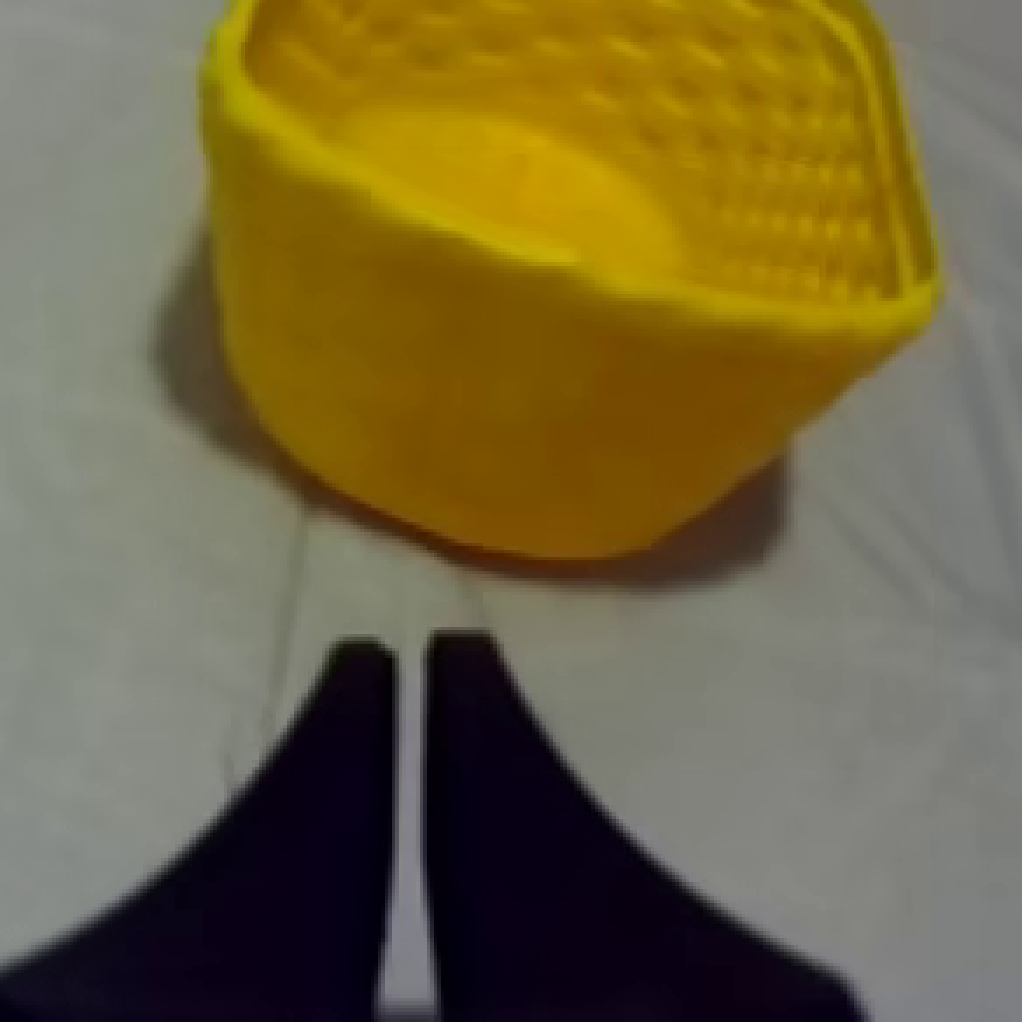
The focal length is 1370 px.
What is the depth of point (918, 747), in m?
0.339
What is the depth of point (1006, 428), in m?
0.446
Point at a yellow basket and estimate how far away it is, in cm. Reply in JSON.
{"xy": [628, 323], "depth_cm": 27.4}
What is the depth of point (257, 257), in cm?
29.9
